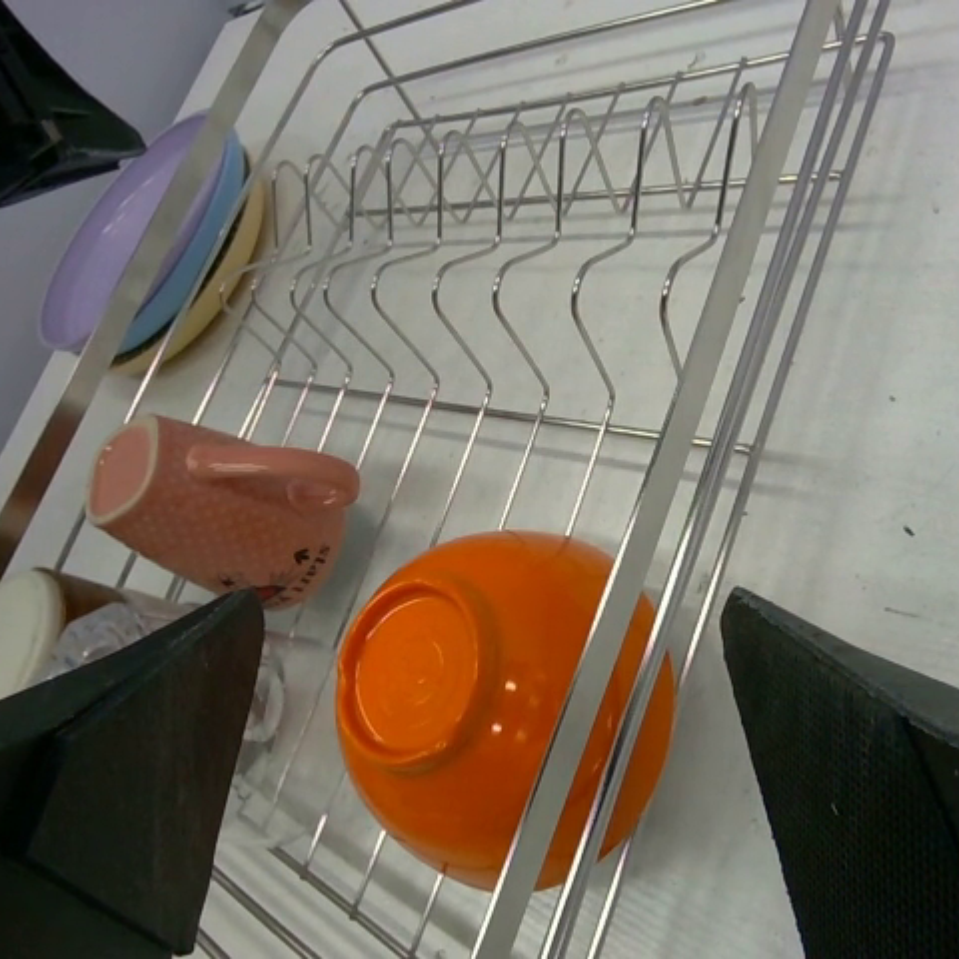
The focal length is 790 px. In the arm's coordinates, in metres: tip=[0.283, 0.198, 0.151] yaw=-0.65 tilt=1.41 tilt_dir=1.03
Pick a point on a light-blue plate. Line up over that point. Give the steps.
Light-blue plate: at (202, 240)
Going straight down, the gripper lands at: (643, 670)
Offset right in the picture ≈ -0.282 m
Offset up in the picture ≈ 0.330 m
Picture right, in the arm's axes = (cos(yaw), sin(yaw)) = (cos(-0.65), sin(-0.65)) = (0.796, -0.605)
Picture up, in the arm's axes = (-sin(yaw), cos(yaw)) = (0.605, 0.796)
Move = offset right · picture right + offset up · picture up = -0.282 · (0.796, -0.605) + 0.330 · (0.605, 0.796) = (-0.025, 0.433) m
New position = tip + move = (0.283, 0.198) + (-0.025, 0.433) = (0.258, 0.631) m
Distance to move = √((-0.025)² + 0.433²) = 0.434 m
Lined up to begin with (within 0.02 m)? 0.434 ≥ 0.02, so no
